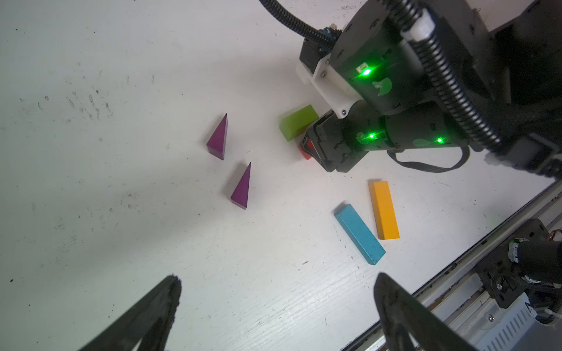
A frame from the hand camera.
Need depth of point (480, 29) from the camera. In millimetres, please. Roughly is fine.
114mm.
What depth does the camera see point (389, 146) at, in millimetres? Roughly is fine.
Close to 187mm.
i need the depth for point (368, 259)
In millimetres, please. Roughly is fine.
307mm or so.
